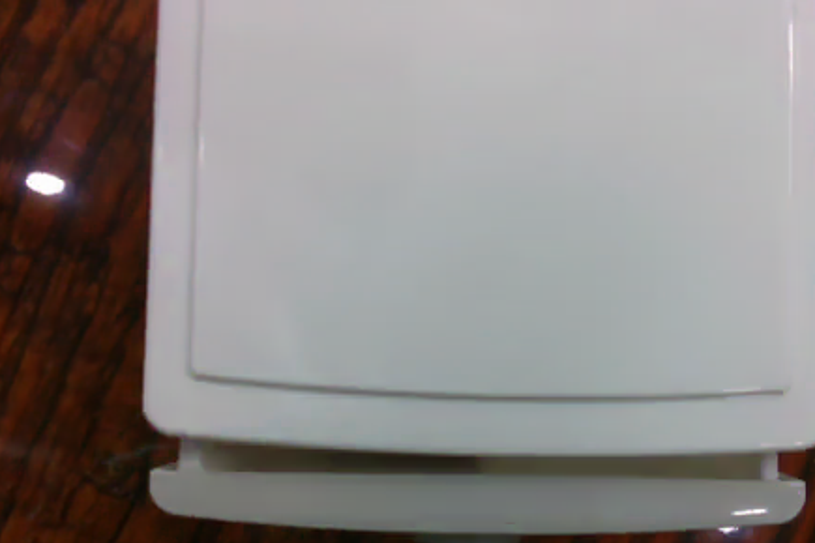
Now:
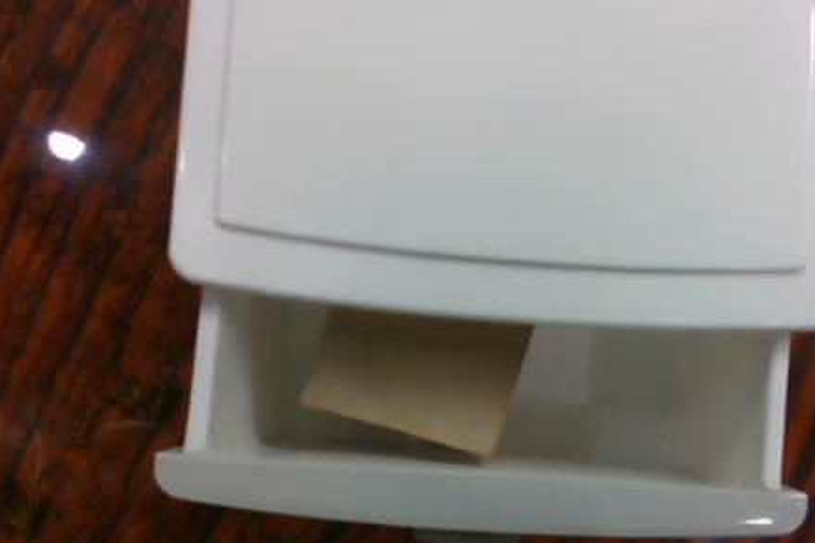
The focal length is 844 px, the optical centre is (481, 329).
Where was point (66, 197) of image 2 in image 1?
[37, 272]
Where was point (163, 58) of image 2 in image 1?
[132, 130]
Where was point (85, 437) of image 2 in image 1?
[61, 516]
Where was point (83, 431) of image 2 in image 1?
[59, 510]
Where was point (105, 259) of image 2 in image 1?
[77, 335]
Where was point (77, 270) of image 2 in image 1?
[49, 347]
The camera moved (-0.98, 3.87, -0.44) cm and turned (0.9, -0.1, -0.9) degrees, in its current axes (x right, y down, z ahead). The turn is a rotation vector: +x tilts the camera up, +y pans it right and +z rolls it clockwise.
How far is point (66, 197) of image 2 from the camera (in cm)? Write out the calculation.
Match in image 1: (37, 272)
Lens distortion: small
With the camera's turn undone = (37, 272) rotated by (-0.9, 0.1, 0.9) degrees = (40, 278)
Disparity in y = 278 - 197 = 81 px
Pixels from centre = 278 - 329 = -51 px
Depth = (focal length · move down - pixels from centre · move ahead) / disparity = (844 · 3.87 - (-51) · (-0.44)) / 81 = (3266.28 - 22.44) / 81 = 3243.84 / 81 = 40.0 cm
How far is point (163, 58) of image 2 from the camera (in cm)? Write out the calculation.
Match in image 1: (132, 130)
Lens distortion: small
With the camera's turn undone = (132, 130) rotated by (-0.9, 0.1, 0.9) degrees = (138, 139)
Disparity in y = 139 - 58 = 81 px
Pixels from centre = 139 - 329 = -190 px
Depth = (focal length · move down - pixels from centre · move ahead) / disparity = (844 · 3.87 - (-190) · (-0.44)) / 81 = (3266.28 - 83.6) / 81 = 3182.68 / 81 = 39.3 cm
